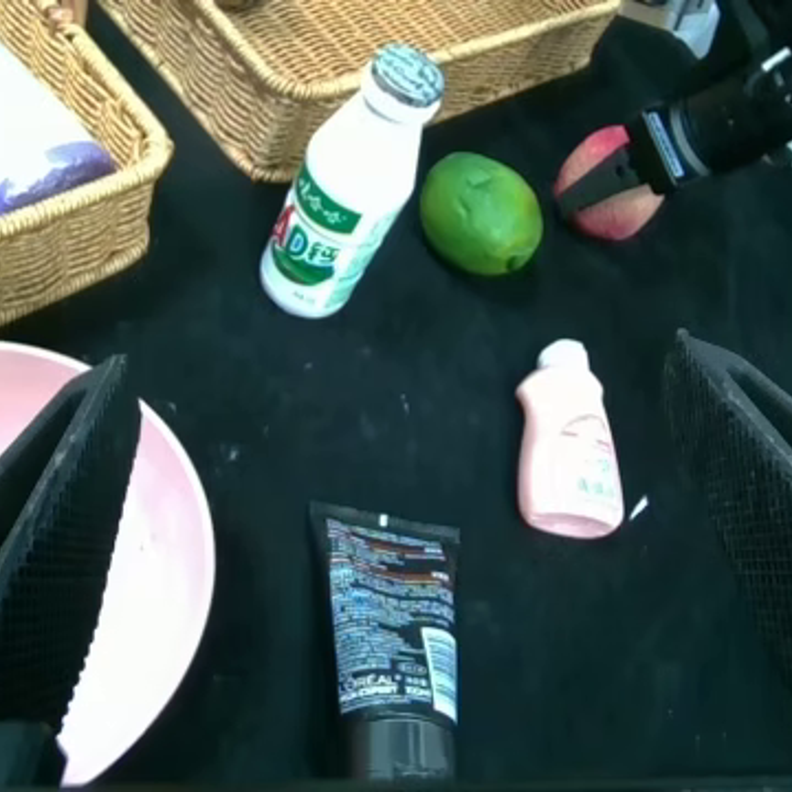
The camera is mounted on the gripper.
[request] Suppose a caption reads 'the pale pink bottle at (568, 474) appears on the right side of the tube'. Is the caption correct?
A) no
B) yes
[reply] B
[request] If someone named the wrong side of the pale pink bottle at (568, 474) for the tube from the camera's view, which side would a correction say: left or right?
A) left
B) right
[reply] A
